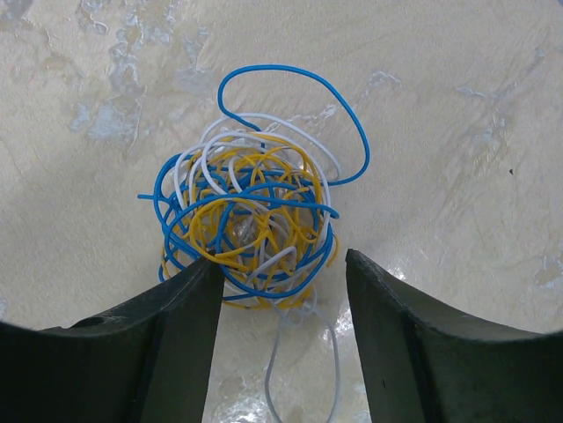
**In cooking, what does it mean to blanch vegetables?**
Boil briefly, then cool in ice water

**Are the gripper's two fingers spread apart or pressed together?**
The two fingers are spread apart.

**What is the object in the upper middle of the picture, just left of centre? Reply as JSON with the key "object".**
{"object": "tangled bundle of cords"}

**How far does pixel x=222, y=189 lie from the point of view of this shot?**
approximately 0.145 m

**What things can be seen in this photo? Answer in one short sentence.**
There is a tangle of blue, yellow and white cords on a pale, worn surface, with two dark gripper fingers at the bottom.

